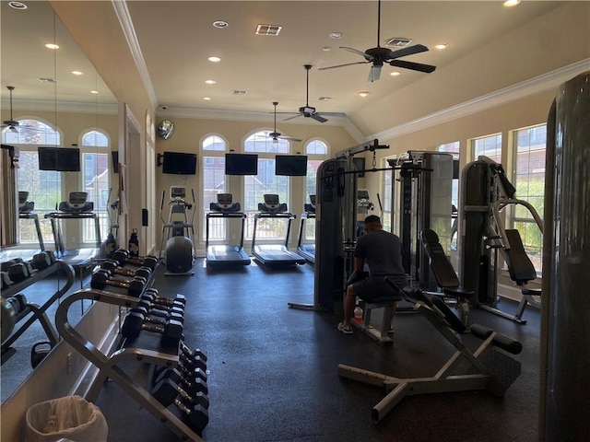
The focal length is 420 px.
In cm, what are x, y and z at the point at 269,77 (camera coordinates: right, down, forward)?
(-44, -248, 718)

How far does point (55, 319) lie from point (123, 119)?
293cm

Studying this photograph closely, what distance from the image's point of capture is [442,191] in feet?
19.7

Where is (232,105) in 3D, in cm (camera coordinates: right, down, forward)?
(-142, -264, 946)

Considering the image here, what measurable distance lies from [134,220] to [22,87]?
12.5 feet

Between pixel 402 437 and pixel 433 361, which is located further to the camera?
pixel 433 361

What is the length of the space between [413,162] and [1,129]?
4.92 m

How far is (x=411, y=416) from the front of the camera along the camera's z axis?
277 centimetres

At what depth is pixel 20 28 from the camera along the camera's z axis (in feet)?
6.15

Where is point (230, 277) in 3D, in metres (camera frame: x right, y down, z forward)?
(-1.15, 1.01, 7.37)

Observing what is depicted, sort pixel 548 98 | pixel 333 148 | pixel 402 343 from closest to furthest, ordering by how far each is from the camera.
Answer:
pixel 402 343 → pixel 548 98 → pixel 333 148

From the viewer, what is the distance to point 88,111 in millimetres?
3012

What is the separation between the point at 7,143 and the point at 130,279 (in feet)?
3.52

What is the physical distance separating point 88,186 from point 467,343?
376 centimetres

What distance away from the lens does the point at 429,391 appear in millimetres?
3057

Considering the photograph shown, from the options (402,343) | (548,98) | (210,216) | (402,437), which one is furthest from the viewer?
(210,216)

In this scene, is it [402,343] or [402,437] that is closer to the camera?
[402,437]

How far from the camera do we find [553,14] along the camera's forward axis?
4480 millimetres

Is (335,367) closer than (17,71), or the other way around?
(17,71)

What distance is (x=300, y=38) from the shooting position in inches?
210

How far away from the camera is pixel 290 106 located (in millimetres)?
9461

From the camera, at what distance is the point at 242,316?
5.02 metres

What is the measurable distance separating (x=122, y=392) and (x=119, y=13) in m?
3.75
